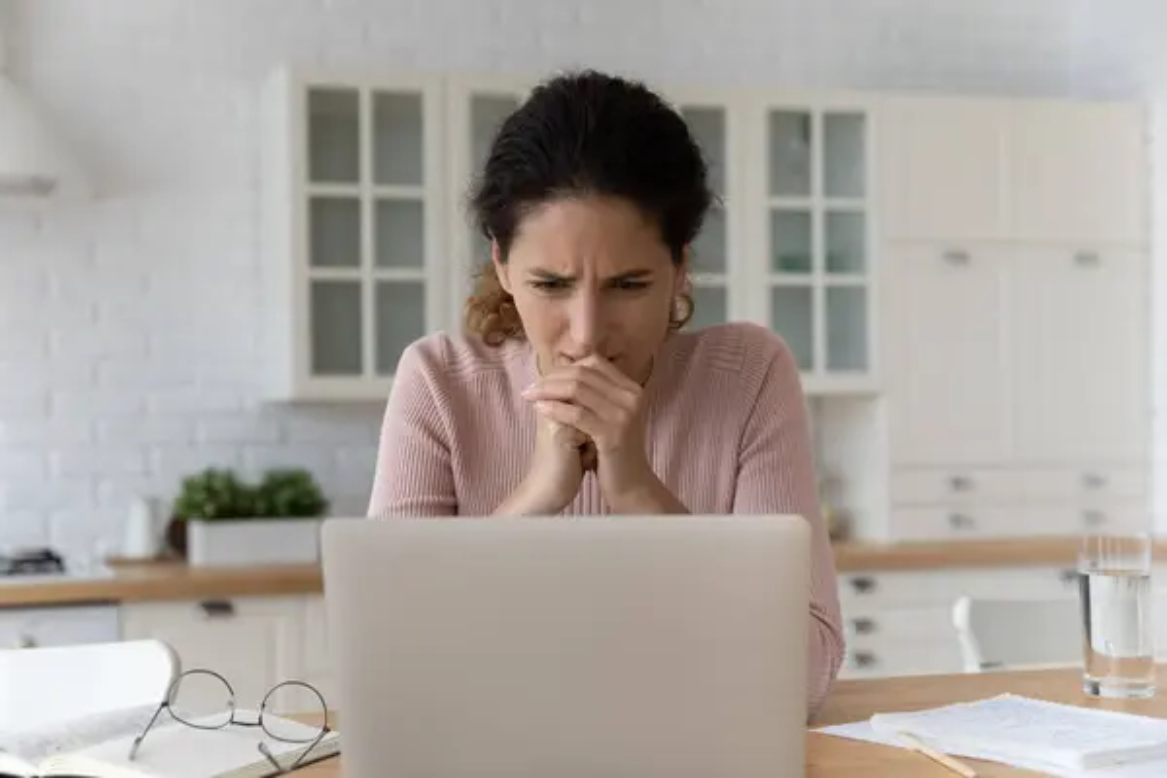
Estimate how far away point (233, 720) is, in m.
1.60
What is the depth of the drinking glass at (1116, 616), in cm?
180.7
